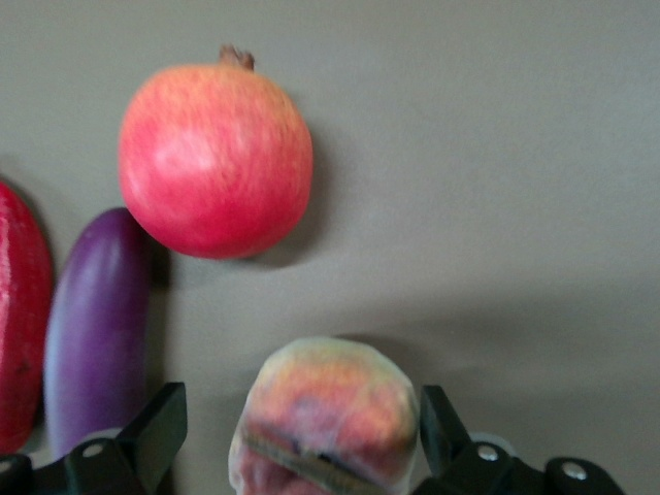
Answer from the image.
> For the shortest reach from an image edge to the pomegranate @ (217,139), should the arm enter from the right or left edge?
Left
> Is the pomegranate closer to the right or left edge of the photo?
Left
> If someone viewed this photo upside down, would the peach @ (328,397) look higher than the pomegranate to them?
Yes
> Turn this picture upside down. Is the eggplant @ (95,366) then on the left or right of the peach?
Right
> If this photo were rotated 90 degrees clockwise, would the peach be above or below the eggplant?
Below
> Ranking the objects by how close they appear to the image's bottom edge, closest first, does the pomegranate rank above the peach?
No
